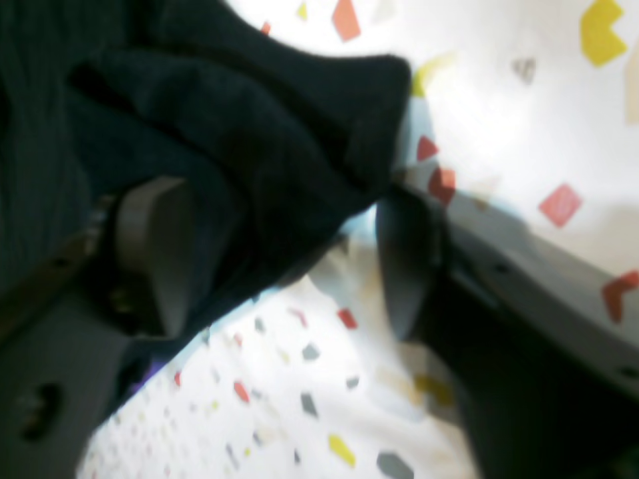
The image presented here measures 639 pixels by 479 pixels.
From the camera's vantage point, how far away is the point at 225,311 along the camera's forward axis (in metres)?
0.15

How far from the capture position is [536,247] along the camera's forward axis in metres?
0.09

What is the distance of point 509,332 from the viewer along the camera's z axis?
0.07 m

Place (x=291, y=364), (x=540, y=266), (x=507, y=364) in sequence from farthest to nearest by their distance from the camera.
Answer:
(x=291, y=364)
(x=540, y=266)
(x=507, y=364)

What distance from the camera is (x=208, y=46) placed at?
11.5 centimetres

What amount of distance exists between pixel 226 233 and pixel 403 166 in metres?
0.06

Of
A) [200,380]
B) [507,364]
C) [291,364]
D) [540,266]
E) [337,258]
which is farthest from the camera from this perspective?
[200,380]

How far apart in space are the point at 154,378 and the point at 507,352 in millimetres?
235

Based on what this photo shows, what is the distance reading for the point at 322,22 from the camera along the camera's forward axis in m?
0.10

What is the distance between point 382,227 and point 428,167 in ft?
0.06

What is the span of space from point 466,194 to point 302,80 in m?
0.05

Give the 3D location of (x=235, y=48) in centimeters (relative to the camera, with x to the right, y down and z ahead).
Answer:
(-2.6, -5.9, 11.0)

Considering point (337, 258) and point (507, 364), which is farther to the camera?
point (337, 258)

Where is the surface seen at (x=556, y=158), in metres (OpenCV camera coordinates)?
(0.049, -0.017, 0.082)

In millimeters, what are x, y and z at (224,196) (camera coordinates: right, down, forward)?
(-33, -15, 122)

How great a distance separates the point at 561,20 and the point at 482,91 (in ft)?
0.06

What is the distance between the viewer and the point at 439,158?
95 mm

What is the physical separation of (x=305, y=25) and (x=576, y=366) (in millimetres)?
105

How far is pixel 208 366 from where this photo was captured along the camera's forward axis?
189 millimetres

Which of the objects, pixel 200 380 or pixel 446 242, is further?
pixel 200 380

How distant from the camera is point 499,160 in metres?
0.09

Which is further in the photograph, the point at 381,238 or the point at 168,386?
the point at 168,386

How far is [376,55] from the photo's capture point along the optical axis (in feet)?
0.32
